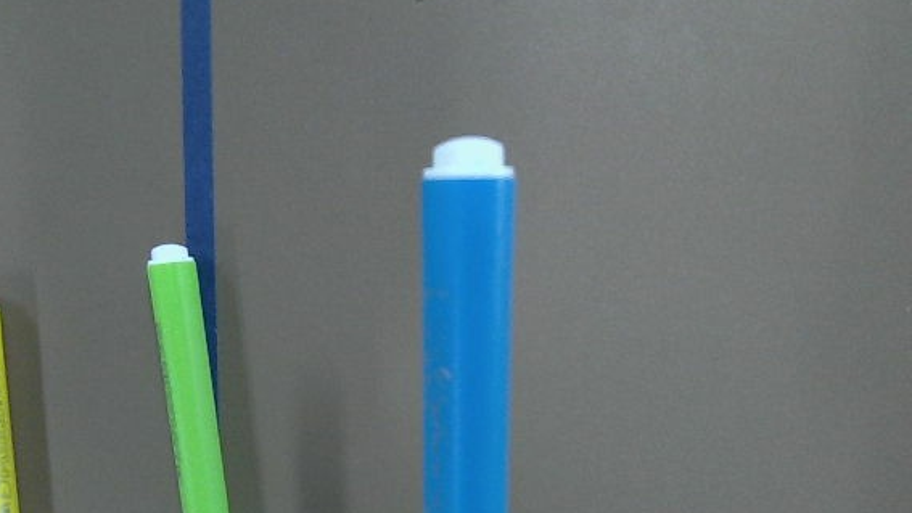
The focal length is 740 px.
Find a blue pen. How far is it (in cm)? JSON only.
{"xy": [470, 182], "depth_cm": 10.8}
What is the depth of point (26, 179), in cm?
25.6
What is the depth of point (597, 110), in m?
0.24
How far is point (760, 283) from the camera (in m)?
0.25
